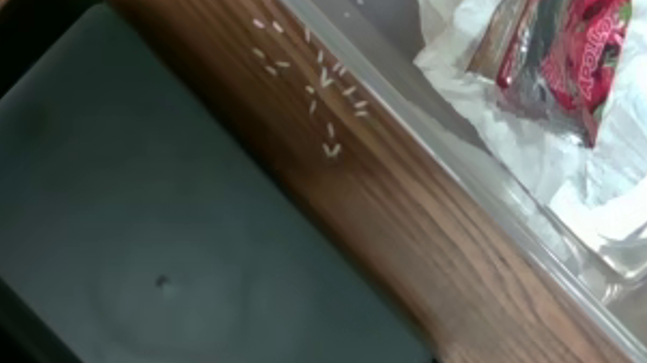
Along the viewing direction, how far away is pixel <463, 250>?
343 mm
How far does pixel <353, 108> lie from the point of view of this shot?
345 mm
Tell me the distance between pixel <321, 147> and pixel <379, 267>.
67 mm
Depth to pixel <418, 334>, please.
354 mm
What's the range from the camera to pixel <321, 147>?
350 mm
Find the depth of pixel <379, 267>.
353 mm
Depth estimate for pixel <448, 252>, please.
345 mm
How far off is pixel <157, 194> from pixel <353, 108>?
110 mm
